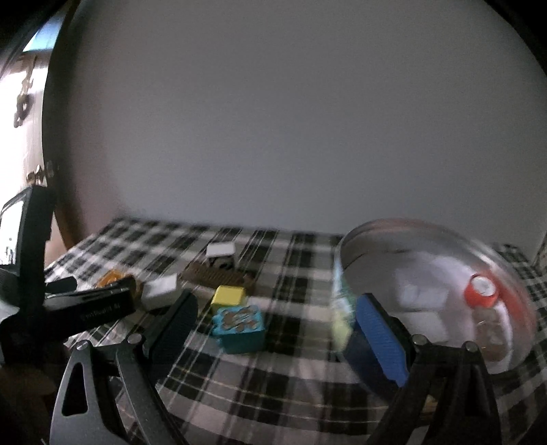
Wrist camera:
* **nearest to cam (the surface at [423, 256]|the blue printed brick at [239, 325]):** blue printed brick at [239, 325]
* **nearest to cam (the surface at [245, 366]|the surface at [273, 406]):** surface at [273, 406]
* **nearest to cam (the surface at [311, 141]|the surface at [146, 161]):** surface at [311, 141]
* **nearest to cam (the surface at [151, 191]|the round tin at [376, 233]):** round tin at [376, 233]
